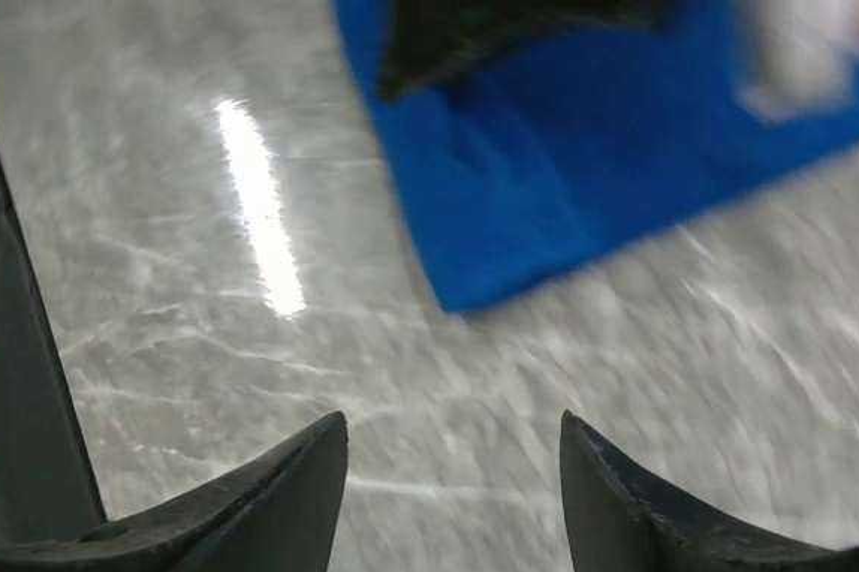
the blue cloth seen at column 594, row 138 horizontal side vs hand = right
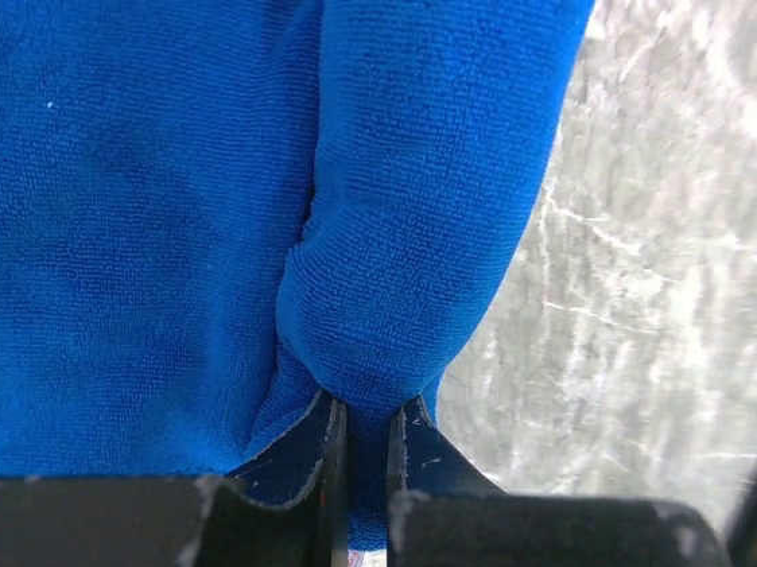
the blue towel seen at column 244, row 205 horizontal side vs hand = left
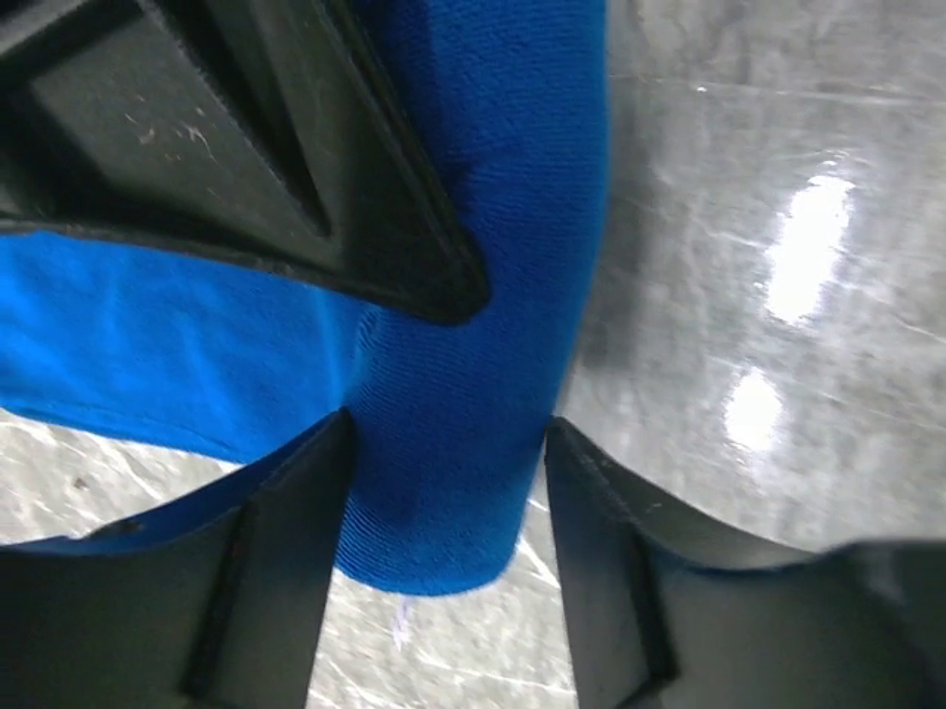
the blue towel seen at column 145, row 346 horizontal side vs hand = left
